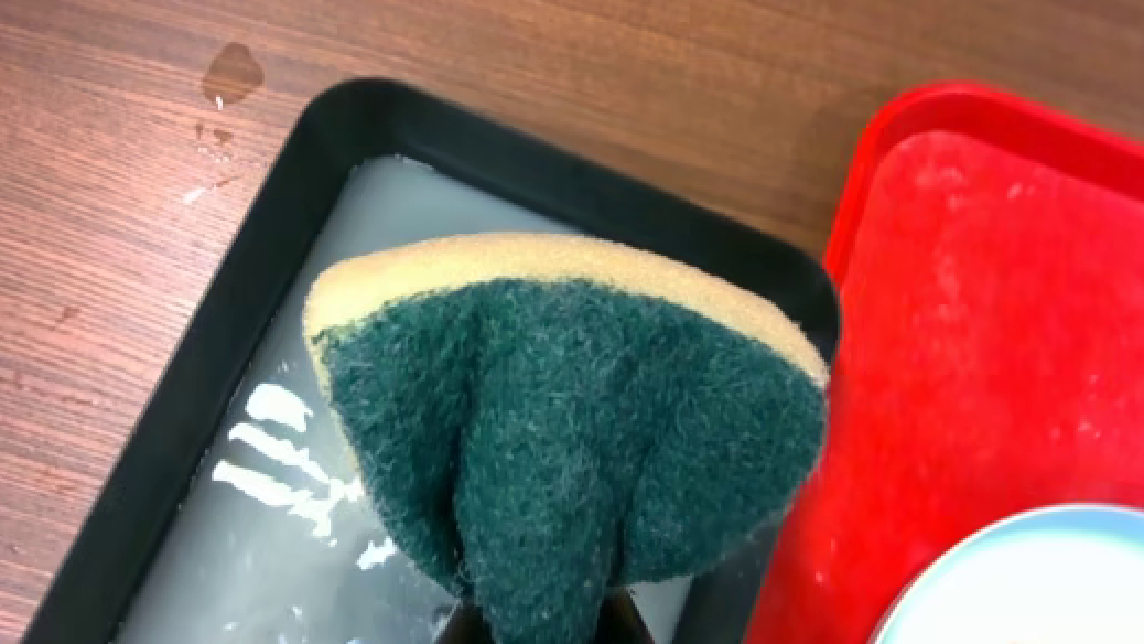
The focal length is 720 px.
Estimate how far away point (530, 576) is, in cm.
7.0
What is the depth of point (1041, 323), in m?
0.277
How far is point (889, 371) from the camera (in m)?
0.268
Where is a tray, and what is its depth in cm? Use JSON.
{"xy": [1041, 259], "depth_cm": 28.3}
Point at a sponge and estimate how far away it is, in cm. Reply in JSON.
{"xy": [576, 391], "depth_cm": 6.8}
